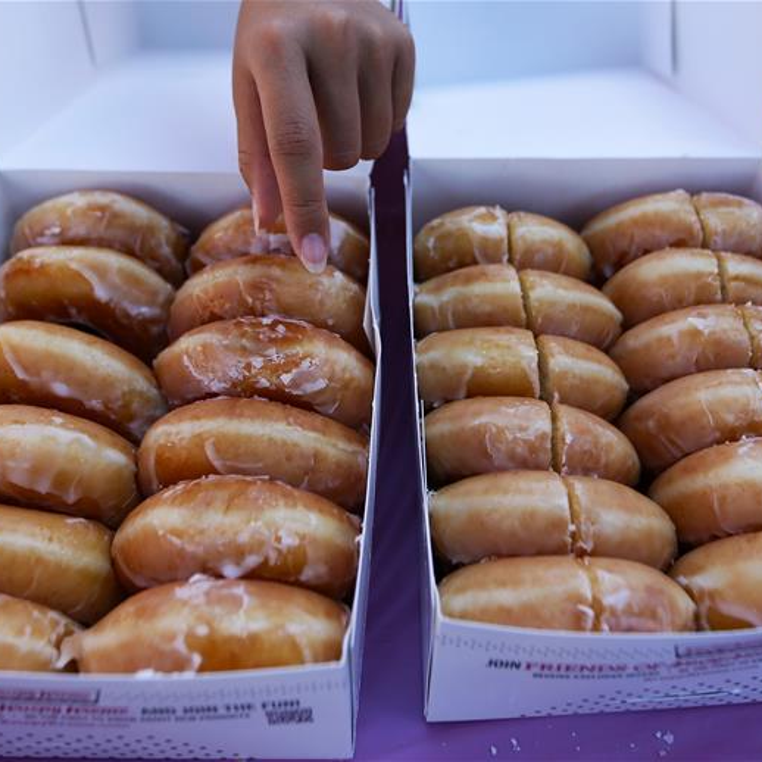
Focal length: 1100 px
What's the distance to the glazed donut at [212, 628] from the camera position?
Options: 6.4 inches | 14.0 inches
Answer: 14.0 inches
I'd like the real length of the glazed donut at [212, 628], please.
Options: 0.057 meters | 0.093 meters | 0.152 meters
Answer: 0.093 meters
